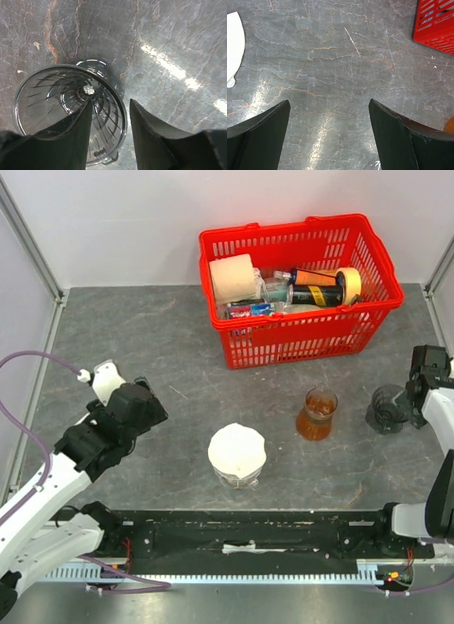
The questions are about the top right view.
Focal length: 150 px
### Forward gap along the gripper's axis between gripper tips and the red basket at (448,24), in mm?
The red basket at (448,24) is 172 mm ahead.

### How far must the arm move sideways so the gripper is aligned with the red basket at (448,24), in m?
0.210 m right to line up with the red basket at (448,24).

